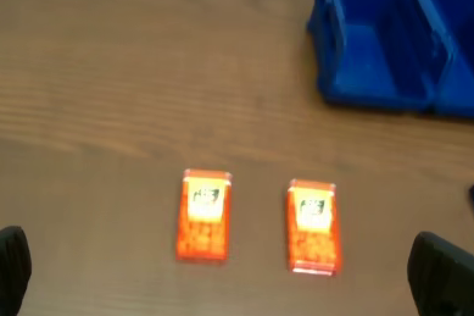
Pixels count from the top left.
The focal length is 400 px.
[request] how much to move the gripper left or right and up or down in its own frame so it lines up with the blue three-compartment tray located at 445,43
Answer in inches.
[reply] 7.4 inches to the right, then 1.1 inches down.
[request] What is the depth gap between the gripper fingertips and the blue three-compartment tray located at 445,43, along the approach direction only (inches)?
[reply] 10.9 inches.
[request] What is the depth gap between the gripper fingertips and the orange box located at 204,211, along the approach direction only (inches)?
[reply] 6.1 inches.
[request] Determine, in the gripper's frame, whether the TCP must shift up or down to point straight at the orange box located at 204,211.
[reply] Down.
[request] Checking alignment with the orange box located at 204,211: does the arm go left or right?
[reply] Left.
